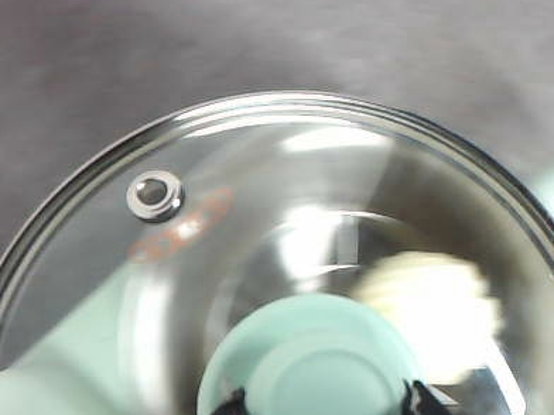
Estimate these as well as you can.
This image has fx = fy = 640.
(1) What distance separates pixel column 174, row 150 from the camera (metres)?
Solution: 0.164
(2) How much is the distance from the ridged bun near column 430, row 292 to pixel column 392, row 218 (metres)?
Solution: 0.022
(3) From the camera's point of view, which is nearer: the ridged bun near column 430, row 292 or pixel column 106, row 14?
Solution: ridged bun near column 430, row 292
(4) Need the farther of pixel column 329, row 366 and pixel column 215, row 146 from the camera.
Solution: pixel column 215, row 146
